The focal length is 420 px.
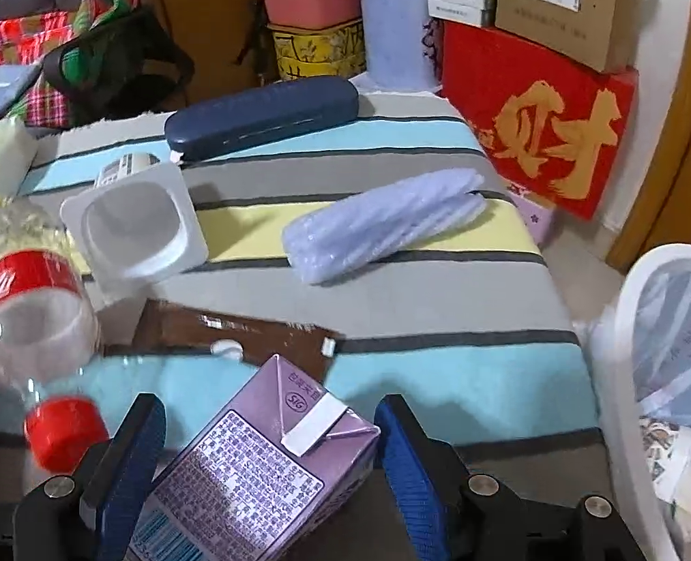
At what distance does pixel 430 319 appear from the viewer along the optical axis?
0.18 m

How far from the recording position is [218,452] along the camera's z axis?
9.4 cm

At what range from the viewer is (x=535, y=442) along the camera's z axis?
0.14 metres

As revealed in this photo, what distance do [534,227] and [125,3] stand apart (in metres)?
0.87

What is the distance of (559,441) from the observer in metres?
0.14

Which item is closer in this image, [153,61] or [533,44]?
[533,44]

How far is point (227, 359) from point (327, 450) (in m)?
0.09

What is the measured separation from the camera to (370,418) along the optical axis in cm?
15.3

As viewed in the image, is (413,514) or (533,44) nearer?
(413,514)

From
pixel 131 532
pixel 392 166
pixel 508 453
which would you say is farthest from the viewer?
pixel 392 166

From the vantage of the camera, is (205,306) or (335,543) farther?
(205,306)

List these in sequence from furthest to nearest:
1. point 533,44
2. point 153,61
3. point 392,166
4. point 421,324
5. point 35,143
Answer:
point 153,61 > point 533,44 > point 35,143 > point 392,166 > point 421,324

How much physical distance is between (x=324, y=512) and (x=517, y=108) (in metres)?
0.81

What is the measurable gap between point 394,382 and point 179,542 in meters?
0.10

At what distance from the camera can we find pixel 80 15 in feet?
1.53

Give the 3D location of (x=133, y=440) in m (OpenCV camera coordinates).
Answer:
(-0.047, 0.037, 0.082)

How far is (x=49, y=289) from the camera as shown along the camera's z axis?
0.13 m

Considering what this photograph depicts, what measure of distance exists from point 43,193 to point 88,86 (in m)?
0.36

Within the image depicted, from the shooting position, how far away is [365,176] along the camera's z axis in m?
0.26

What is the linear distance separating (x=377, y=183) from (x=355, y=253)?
0.08 m

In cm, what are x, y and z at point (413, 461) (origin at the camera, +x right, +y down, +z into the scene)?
(1.6, 4.0, 8.7)

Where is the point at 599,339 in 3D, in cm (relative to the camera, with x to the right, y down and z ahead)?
(12.1, 2.5, 17.0)

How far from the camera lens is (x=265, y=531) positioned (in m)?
0.08
